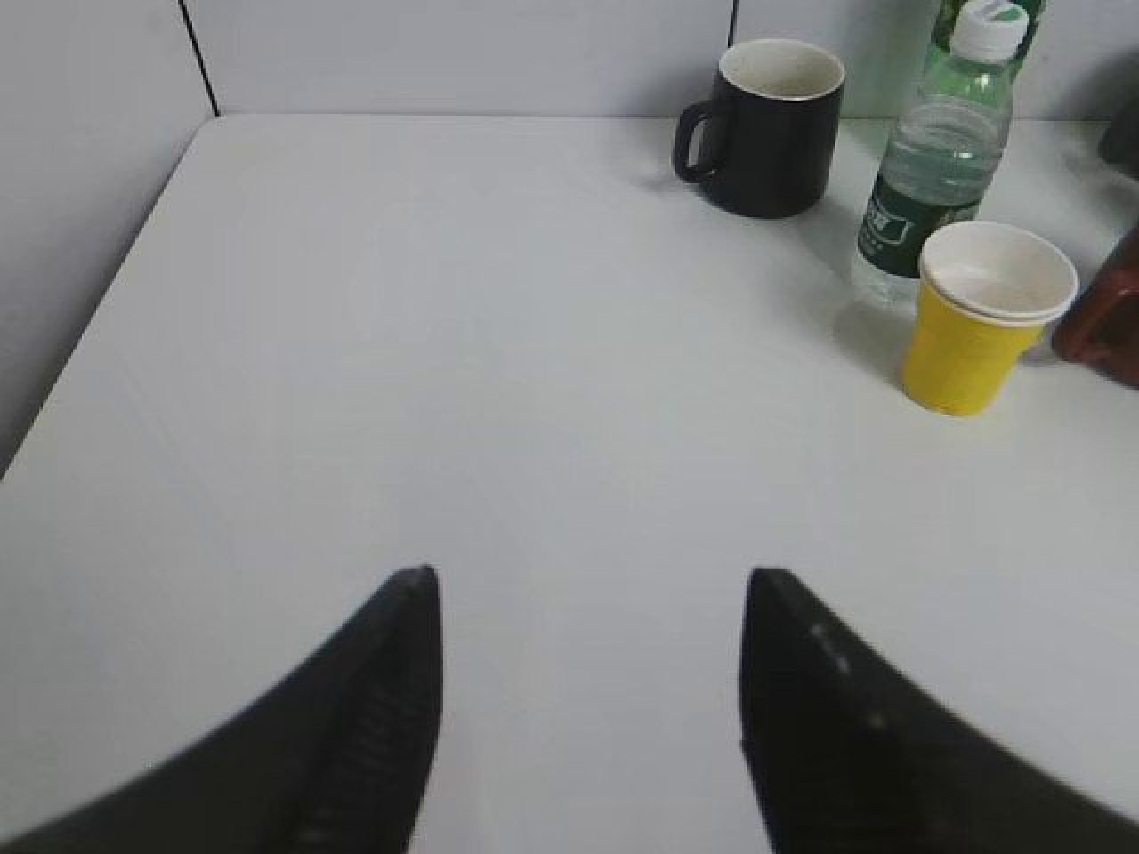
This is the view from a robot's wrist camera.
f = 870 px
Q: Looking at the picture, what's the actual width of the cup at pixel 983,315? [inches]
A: 2.5 in
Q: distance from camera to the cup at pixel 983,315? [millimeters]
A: 415 mm
